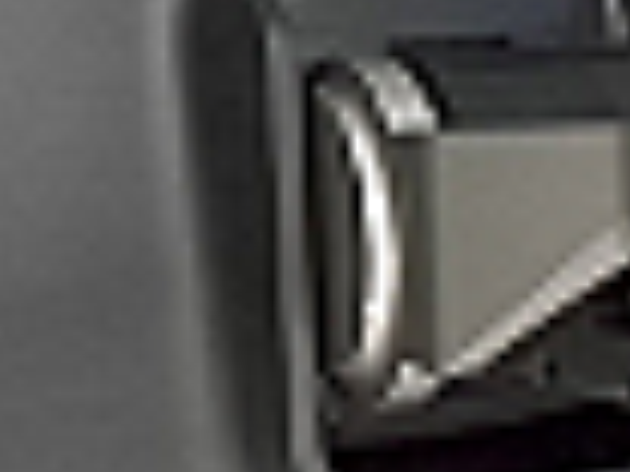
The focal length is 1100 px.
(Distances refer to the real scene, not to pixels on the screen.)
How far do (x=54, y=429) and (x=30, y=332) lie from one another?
34 mm

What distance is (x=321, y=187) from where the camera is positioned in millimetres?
374

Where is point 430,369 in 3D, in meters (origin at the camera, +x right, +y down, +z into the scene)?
(0.036, 0.041, 0.342)

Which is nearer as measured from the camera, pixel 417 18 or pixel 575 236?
pixel 575 236

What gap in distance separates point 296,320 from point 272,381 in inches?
1.07

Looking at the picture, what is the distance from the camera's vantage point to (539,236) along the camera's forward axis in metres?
0.29

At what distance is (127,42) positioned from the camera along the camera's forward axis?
40.4cm

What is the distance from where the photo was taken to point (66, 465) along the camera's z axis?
38.9cm

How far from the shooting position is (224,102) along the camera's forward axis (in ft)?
1.30

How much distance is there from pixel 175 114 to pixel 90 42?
4.1 centimetres

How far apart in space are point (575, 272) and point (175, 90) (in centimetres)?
17.8

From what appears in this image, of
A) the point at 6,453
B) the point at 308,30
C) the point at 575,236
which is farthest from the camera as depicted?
the point at 308,30

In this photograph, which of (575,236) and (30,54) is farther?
(30,54)

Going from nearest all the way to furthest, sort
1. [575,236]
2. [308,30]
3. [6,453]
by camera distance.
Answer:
1. [575,236]
2. [6,453]
3. [308,30]

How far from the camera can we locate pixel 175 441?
1.310 feet

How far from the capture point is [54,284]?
39.1 cm

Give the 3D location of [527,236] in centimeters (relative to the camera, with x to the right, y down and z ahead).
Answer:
(5.8, 0.0, 30.0)

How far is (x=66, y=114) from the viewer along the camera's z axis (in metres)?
0.40

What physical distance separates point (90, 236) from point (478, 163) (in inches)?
6.03

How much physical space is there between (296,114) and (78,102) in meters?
0.08

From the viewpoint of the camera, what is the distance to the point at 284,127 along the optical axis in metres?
0.38

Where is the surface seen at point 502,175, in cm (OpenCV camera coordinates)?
(5.2, -1.7, 30.3)

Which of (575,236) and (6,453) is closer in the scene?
(575,236)
